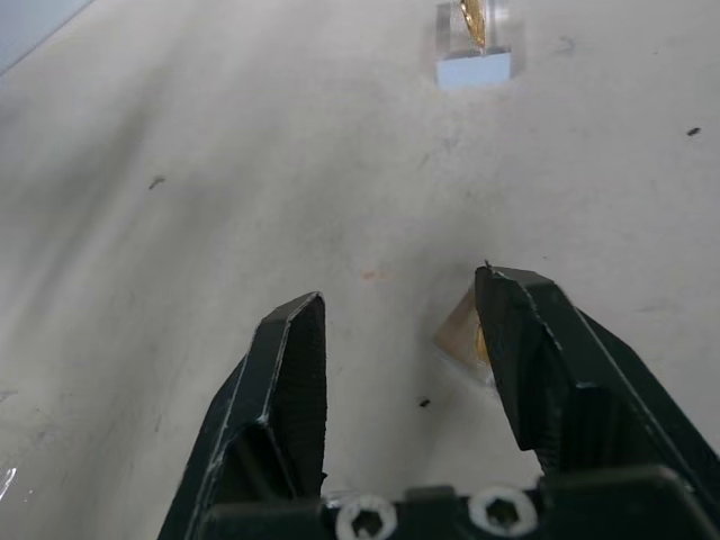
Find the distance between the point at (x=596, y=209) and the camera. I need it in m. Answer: Around 0.140 metres.
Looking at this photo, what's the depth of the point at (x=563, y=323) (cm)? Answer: Around 6.8 centimetres.
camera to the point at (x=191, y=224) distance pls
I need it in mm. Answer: Around 192 millimetres.
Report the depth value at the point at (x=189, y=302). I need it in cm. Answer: Around 17.2 centimetres.
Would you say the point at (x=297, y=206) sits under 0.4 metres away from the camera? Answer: Yes.
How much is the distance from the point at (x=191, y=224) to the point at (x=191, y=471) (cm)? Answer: Around 14.8 centimetres.
